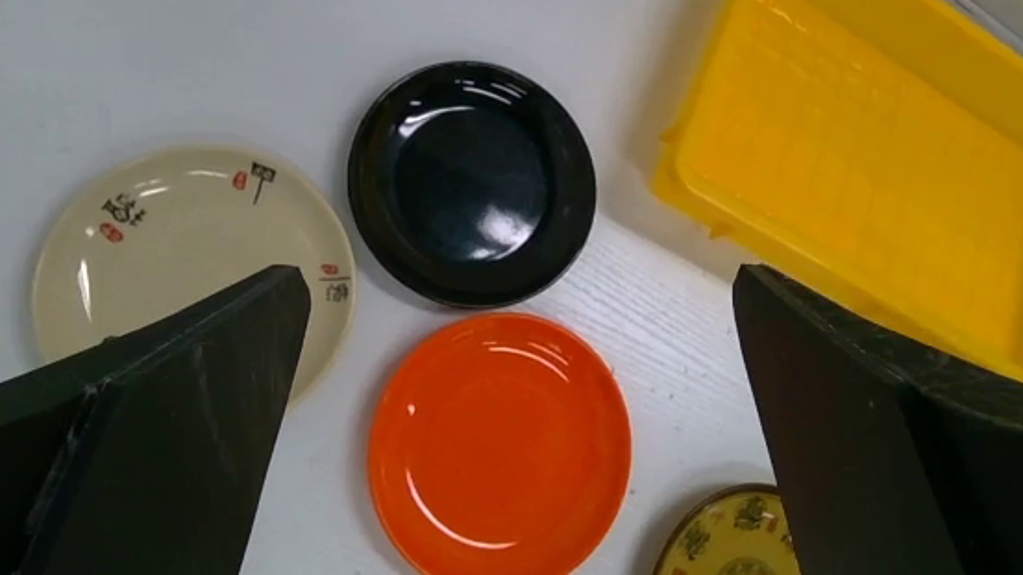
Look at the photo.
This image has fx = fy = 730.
The black plate at (472, 191): how wide?
a. 14.7 cm
b. 22.7 cm

a

How far apart are the orange plate at (500, 431) and the yellow plastic bin at (862, 135) in real space, point to point?
a. 35.7 cm
b. 20.6 cm
c. 61.8 cm
d. 11.9 cm

a

Between the yellow plastic bin and the orange plate at (500, 431), which is nearer the lens?
a. the yellow plastic bin
b. the orange plate

b

